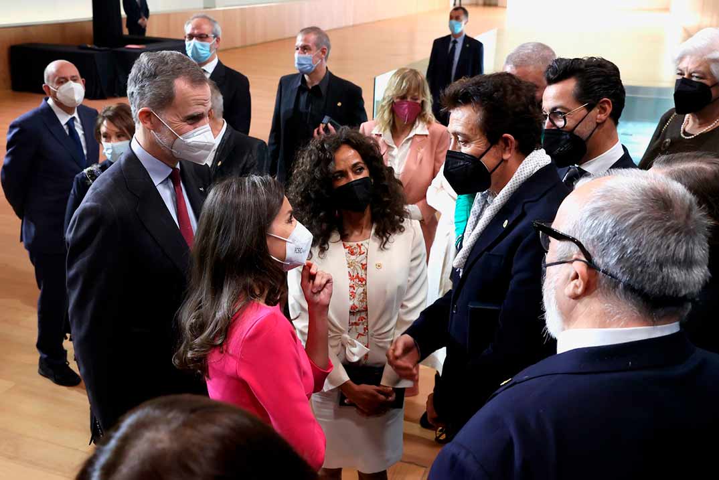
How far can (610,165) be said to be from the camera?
119 inches

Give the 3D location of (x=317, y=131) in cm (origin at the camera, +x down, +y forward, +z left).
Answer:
(-76, 479, 29)

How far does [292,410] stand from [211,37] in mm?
4341

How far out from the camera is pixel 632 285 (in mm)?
1354

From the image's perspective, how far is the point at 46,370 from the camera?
4.28 m

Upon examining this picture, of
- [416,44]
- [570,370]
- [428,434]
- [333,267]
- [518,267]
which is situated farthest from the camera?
[416,44]

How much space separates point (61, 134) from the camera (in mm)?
4484

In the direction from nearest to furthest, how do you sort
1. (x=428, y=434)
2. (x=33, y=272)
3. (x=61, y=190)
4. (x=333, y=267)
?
(x=333, y=267), (x=428, y=434), (x=61, y=190), (x=33, y=272)

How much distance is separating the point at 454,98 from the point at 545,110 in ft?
3.03

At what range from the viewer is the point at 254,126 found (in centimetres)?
998

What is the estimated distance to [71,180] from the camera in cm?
450

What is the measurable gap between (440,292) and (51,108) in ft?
9.59

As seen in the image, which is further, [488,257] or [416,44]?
[416,44]

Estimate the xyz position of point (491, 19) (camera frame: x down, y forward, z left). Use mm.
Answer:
(-8121, 25094, -4860)

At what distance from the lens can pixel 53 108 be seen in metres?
4.53

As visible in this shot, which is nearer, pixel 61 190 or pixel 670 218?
pixel 670 218

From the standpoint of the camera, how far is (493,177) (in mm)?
2352

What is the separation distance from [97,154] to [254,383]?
353cm

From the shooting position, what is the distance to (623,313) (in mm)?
1368

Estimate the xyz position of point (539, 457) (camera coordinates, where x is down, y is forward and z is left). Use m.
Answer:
(0.39, 1.24, -0.33)

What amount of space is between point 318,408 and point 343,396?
0.12 meters

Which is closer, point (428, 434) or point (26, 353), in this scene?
point (428, 434)

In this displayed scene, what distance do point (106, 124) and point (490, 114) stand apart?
221cm
